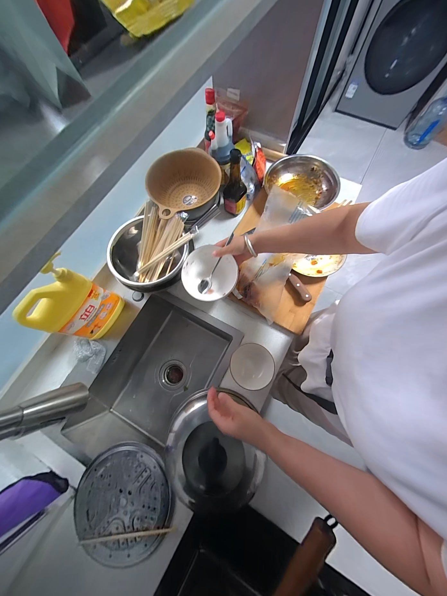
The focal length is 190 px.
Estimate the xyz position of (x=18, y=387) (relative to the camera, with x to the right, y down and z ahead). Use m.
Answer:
(-0.550, 0.239, 0.514)

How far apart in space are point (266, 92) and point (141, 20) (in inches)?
24.59

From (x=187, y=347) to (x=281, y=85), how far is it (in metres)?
0.97

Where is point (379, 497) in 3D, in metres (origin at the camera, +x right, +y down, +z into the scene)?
(0.200, 0.256, 0.246)

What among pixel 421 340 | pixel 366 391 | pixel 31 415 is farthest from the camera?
pixel 31 415

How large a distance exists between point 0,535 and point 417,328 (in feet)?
2.42

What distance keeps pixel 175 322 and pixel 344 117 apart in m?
2.19

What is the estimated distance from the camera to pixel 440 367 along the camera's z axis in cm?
15.9

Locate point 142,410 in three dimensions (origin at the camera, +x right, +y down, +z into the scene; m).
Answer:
(-0.301, 0.419, 0.714)

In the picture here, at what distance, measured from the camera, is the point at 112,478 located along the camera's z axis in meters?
0.49

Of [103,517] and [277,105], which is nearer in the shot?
[103,517]

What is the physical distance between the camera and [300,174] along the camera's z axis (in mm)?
676

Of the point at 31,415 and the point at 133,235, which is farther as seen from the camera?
the point at 133,235

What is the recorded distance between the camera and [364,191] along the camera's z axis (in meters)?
1.59

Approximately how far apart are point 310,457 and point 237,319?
36.1cm

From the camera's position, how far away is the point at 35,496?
398mm

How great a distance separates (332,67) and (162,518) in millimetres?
2971

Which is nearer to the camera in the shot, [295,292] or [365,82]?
[295,292]

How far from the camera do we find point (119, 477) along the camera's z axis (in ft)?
1.60

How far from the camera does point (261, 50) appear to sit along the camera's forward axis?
0.53 metres

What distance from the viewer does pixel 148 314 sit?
0.76 meters

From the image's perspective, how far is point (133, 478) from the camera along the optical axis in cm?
48.4

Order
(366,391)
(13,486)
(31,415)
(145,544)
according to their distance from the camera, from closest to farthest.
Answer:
(366,391) → (31,415) → (13,486) → (145,544)
